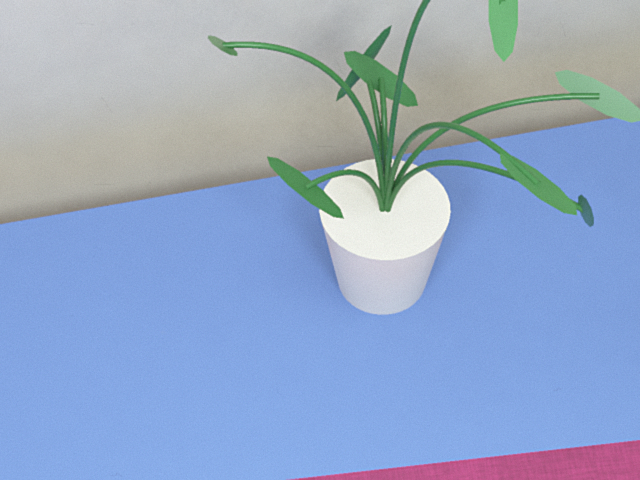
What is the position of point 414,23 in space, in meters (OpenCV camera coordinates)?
(0.053, -0.123, 1.093)

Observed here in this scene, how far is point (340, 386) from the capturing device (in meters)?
1.265

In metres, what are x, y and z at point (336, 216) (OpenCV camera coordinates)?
(0.010, -0.014, 1.179)

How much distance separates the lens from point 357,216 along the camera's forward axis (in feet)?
4.117

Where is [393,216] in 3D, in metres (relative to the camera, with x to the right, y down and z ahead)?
(0.048, -0.015, 1.255)

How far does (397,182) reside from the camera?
123.5 centimetres

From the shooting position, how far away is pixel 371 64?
1.233m

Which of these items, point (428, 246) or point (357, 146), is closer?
point (428, 246)

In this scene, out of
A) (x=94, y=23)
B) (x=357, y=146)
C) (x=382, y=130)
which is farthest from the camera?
(x=357, y=146)

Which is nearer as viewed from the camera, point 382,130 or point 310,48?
point 382,130

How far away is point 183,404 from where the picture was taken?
1.256m

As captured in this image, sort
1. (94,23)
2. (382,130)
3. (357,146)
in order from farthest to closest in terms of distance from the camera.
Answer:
(357,146) → (94,23) → (382,130)

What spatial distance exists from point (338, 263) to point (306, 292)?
5.3 cm

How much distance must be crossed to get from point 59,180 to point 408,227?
307mm

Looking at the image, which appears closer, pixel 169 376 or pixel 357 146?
pixel 169 376

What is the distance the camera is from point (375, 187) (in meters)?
1.230

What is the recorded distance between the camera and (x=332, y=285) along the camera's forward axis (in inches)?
51.82

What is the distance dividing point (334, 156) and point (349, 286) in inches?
8.39

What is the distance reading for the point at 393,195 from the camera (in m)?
1.239

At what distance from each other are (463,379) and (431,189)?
0.415ft

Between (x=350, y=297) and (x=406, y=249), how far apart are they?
3.01 inches

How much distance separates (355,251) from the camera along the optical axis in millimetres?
1237

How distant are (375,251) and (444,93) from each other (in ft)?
0.809
